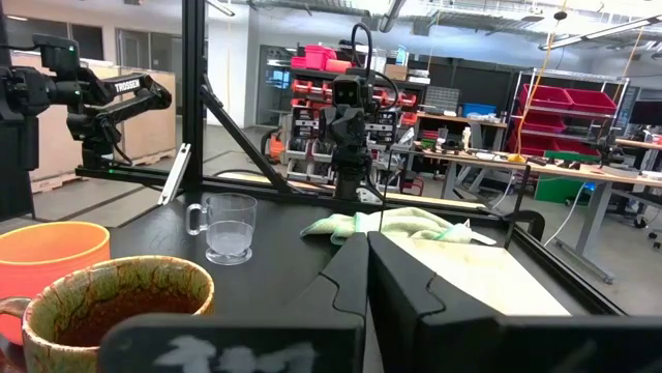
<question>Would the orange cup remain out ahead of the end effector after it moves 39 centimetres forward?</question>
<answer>No</answer>
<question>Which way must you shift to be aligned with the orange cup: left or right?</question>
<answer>Horizontally, the orange cup is offset from the gripper to the left.</answer>
